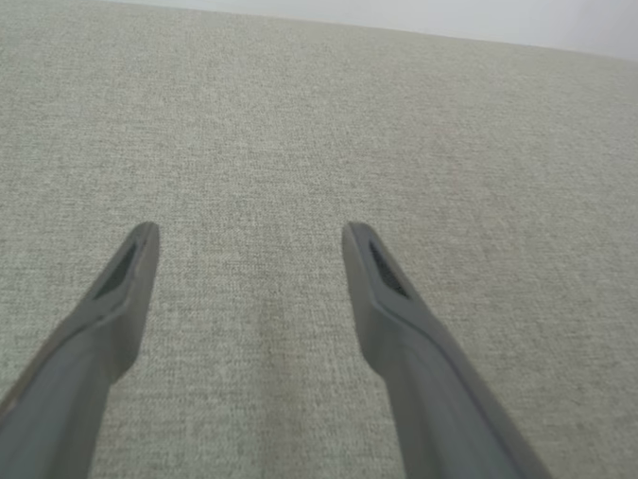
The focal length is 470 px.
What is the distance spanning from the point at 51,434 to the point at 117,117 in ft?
0.526

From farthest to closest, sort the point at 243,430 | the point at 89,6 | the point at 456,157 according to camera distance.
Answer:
1. the point at 89,6
2. the point at 456,157
3. the point at 243,430

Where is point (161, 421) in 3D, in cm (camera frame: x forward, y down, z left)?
(12.1, 4.7, 4.1)

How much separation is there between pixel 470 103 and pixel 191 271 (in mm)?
194

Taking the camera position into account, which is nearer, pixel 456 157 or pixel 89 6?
pixel 456 157

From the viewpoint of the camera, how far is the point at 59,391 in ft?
0.208

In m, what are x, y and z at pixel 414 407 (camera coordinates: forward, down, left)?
(0.073, 0.024, -0.013)

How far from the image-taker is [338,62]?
0.894 feet

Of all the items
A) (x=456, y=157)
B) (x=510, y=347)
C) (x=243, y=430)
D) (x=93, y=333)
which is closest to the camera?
(x=93, y=333)

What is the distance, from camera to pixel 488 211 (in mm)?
205

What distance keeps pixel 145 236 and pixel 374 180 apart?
0.124m

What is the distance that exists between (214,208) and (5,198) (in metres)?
0.074

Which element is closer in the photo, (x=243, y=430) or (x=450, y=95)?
(x=243, y=430)

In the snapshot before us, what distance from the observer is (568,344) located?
17.2 cm

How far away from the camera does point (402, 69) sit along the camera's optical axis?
0.937ft

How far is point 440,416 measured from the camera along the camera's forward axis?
6.8cm

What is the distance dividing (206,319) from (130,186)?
0.061 meters

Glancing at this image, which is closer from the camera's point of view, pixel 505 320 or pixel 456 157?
pixel 505 320

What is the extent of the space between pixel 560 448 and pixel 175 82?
206 mm

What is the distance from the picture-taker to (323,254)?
16.7cm

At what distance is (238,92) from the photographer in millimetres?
223

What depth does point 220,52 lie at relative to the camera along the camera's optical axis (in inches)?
9.86

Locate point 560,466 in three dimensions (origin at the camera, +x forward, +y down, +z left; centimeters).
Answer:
(14.5, 6.2, -6.6)
